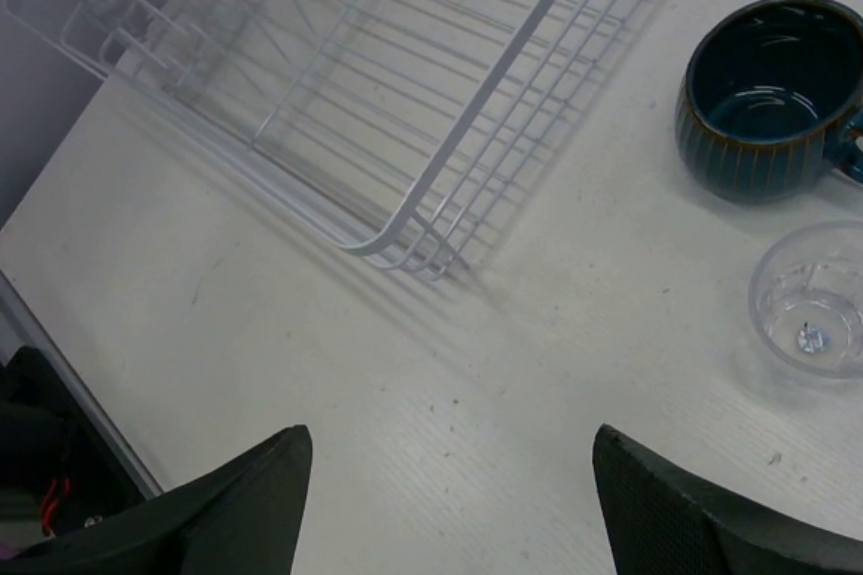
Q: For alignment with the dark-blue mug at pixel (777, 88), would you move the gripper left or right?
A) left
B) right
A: B
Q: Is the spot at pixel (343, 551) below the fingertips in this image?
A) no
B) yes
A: B
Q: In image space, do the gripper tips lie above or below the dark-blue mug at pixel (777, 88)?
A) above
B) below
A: B
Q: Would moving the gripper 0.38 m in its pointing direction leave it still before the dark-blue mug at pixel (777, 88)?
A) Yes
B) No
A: B
